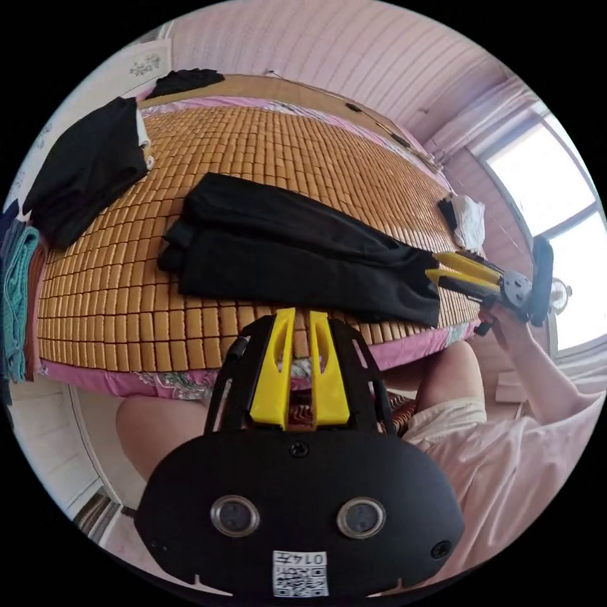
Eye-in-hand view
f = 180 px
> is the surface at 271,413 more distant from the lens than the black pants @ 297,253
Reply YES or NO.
NO
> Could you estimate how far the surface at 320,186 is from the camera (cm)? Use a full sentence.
Measured from the camera, the surface at 320,186 is 31.2 centimetres away.
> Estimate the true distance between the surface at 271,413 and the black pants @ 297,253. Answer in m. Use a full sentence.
The actual distance between the surface at 271,413 and the black pants @ 297,253 is close to 0.219 metres.
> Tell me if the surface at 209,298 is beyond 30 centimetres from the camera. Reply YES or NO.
NO
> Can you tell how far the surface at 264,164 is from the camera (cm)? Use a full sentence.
The surface at 264,164 has a depth from the camera of 27.8 centimetres.
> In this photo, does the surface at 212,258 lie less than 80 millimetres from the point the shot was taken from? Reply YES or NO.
NO
